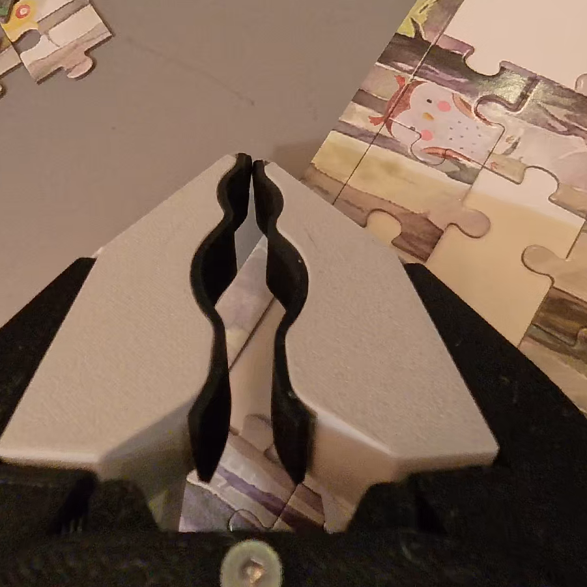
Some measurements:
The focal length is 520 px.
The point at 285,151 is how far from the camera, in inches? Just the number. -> 6.3
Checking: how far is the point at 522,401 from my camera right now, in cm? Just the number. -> 7.7
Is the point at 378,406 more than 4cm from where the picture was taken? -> yep
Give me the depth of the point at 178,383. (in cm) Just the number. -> 7.5
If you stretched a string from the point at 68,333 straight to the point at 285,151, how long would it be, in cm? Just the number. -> 10.0
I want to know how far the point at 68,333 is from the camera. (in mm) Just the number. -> 81
